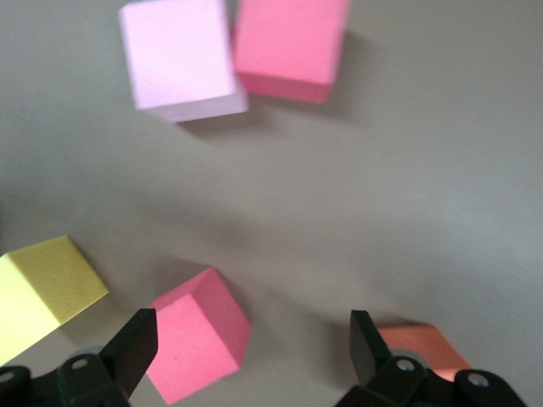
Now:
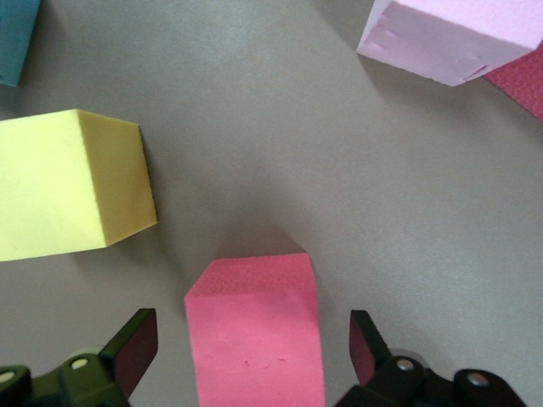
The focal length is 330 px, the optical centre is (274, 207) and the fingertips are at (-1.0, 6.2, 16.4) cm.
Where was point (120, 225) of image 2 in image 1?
[70, 306]
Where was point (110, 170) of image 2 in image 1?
[48, 276]
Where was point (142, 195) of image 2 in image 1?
[86, 279]
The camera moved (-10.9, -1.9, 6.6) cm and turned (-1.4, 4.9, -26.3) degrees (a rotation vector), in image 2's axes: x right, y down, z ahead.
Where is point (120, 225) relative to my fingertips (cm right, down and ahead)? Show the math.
Same point in image 1: (70, 306)
Lens distortion: small
With the camera's turn undone = (70, 306) rotated by (1.4, -4.9, 26.3) degrees = (7, 191)
Disparity in x = 7 - 120 = -113 px
Pixels from centre = 7 - 274 = -267 px
Depth = (focal length * move right - pixels from centre * move ahead) / disparity = (330 * (-10.9) - (-267) * 6.6) / (-113) = (-3597 - (-1762.2)) / (-113) = -1834.8 / (-113) = 16.2 cm
Right of the camera = (x - centre x) * depth / focal length = (120 - 274) * 16.2 / 330 = -7.6 cm
Down from the camera = (y - centre y) * depth / focal length = (225 - 207) * 16.2 / 330 = 0.9 cm
From the fingertips = (right, down, depth) - fingertips = (-7.6, 0.9, 16.2) - (-1.0, 6.2, 16.4) = (-6.6, -5.3, -0.2) cm
Between the fingers? no
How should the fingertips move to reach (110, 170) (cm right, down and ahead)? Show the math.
Same point in image 1: (48, 276)
Lens distortion: small
With the camera's turn undone = (48, 276) rotated by (1.4, -4.9, 26.3) degrees = (-1, 151)
Disparity in x = -1 - 110 = -111 px
Pixels from centre = -1 - 274 = -275 px
Depth = (focal length * move right - pixels from centre * move ahead) / disparity = (330 * (-10.9) - (-275) * 6.6) / (-111) = (-3597 - (-1815)) / (-111) = -1782 / (-111) = 16.1 cm
Right of the camera = (x - centre x) * depth / focal length = (110 - 274) * 16.1 / 330 = -8.0 cm
Down from the camera = (y - centre y) * depth / focal length = (170 - 207) * 16.1 / 330 = -1.8 cm
From the fingertips = (right, down, depth) - fingertips = (-8.0, -1.8, 16.1) - (-1.0, 6.2, 16.4) = (-7.0, -8.0, -0.3) cm
Between the fingers? no
